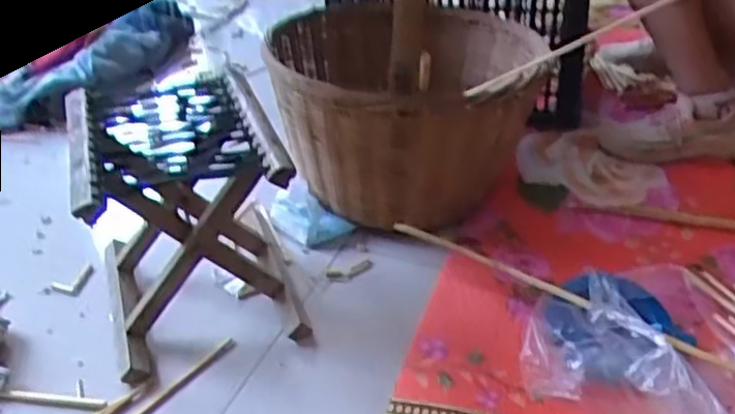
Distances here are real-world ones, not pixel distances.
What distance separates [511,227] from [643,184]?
0.25 meters

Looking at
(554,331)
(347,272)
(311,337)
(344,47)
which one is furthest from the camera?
(344,47)

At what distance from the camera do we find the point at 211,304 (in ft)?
3.04

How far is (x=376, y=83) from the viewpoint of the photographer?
3.585ft

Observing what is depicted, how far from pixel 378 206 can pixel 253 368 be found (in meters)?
0.28

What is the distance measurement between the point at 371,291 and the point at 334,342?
97 millimetres

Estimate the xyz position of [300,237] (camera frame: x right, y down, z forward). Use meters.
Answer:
(-0.092, 0.042, 1.003)

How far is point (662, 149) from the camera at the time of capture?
1.16 m

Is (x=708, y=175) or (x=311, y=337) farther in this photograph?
(x=708, y=175)

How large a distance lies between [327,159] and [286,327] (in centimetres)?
21.5

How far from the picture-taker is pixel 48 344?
87.8 centimetres

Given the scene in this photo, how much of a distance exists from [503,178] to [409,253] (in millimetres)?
165

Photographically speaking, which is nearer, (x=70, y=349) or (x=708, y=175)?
(x=70, y=349)

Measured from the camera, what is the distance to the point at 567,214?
1047mm

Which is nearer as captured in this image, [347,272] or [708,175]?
[347,272]

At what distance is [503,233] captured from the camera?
1048mm

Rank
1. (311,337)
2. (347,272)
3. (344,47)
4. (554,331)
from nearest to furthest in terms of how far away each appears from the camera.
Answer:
1. (554,331)
2. (311,337)
3. (347,272)
4. (344,47)

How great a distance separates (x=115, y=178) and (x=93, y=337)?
203 mm

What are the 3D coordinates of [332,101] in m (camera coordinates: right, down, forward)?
(-0.040, -0.122, 0.849)

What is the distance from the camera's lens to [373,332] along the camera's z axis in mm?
917

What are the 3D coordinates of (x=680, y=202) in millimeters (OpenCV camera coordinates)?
(481, -7, 1122)

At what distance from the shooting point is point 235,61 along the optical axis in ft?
4.78

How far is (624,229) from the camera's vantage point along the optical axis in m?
1.03
